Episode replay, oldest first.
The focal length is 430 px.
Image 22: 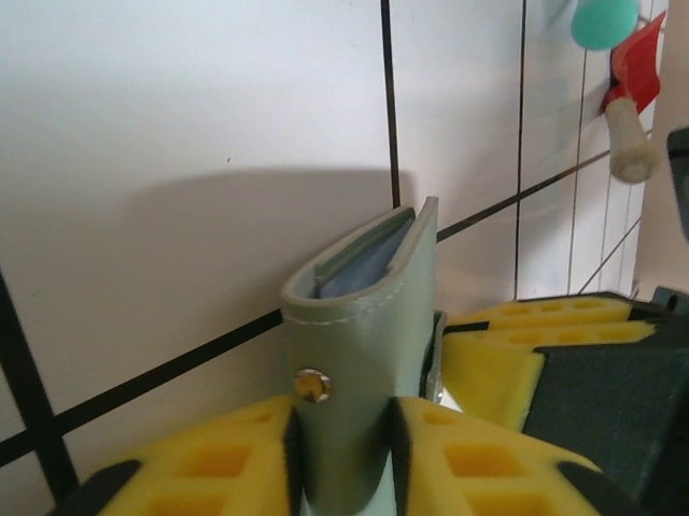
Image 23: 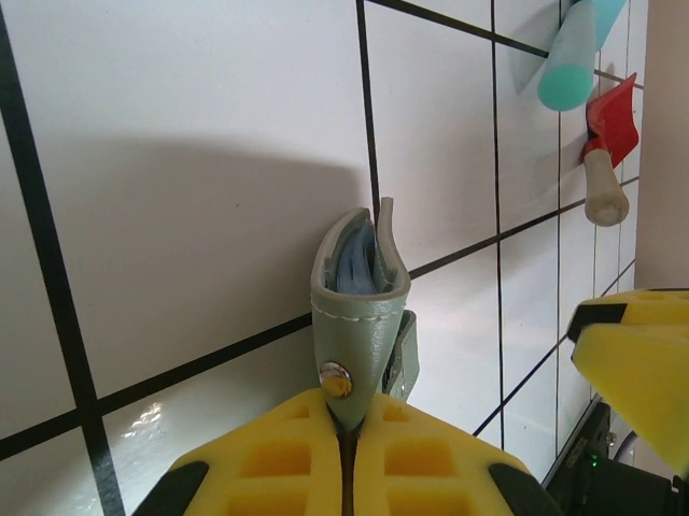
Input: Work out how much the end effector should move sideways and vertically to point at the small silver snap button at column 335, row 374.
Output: 0.3 cm to the left; 2.0 cm up
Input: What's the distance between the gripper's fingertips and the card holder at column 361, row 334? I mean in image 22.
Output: Around 2.9 cm
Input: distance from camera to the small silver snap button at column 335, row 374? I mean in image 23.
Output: Around 7.7 cm
